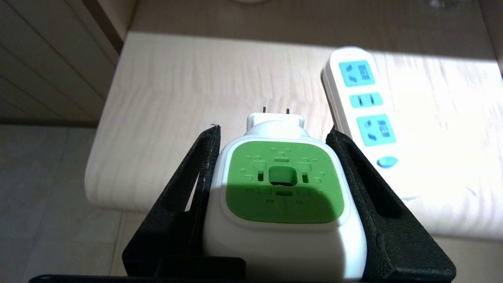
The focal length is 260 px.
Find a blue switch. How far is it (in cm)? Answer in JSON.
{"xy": [386, 161], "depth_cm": 24.0}
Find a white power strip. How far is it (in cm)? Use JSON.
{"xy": [357, 93], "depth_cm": 26.8}
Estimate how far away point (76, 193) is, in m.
1.049
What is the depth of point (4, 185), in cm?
106.7
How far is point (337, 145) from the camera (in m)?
0.113
